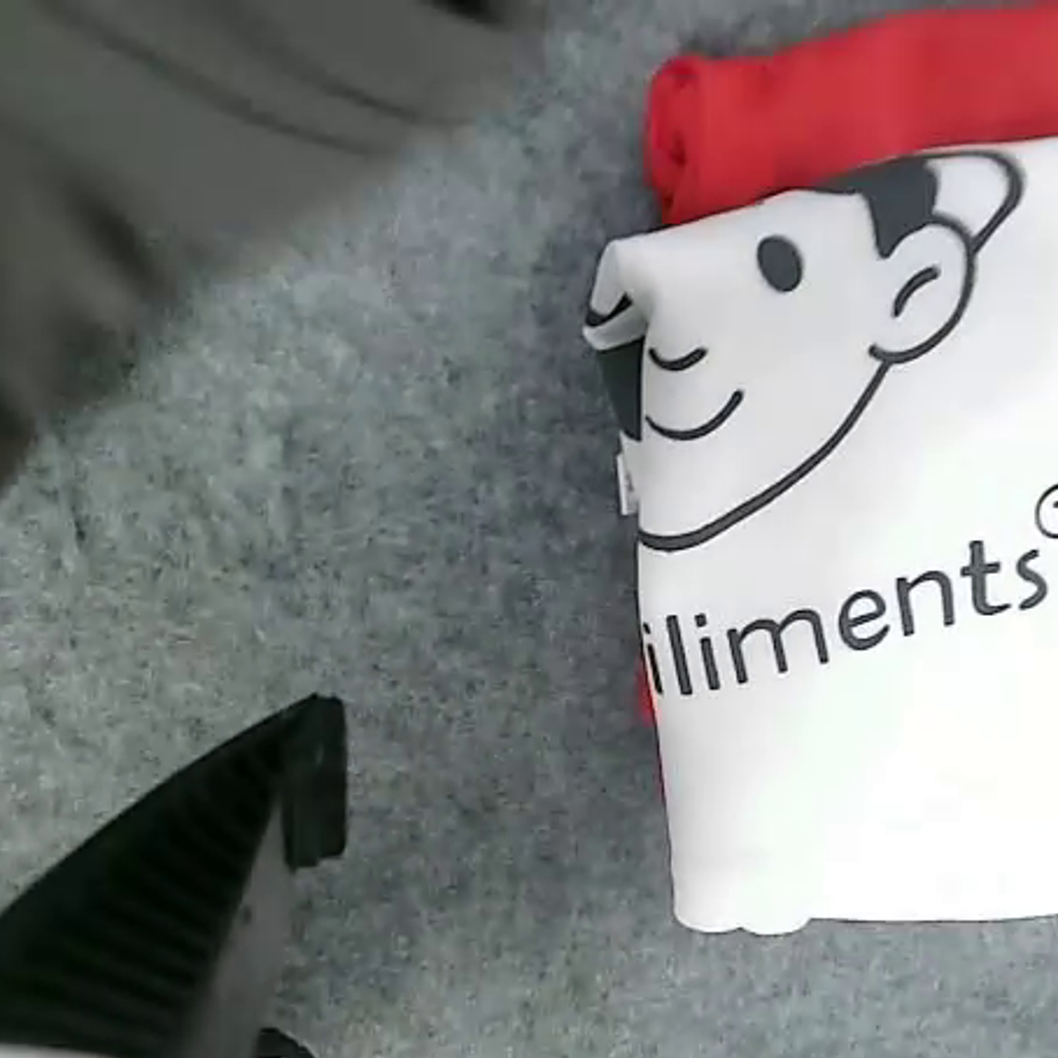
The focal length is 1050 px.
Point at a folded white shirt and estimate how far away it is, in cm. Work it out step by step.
Location: (889, 700)
Endpoints: (862, 176), (909, 918)
Size in the image = √((909 − 862)² + (918 − 176)²) = 743 px
Physical size ≈ 16.3 cm
Distance = focal length × physical size / size in the image = 1050 × 16.3 / 743 = 23.0 cm
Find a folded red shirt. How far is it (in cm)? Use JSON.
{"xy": [870, 96], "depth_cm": 21.8}
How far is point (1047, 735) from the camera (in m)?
0.23
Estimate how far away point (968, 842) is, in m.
0.23
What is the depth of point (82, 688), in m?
0.26
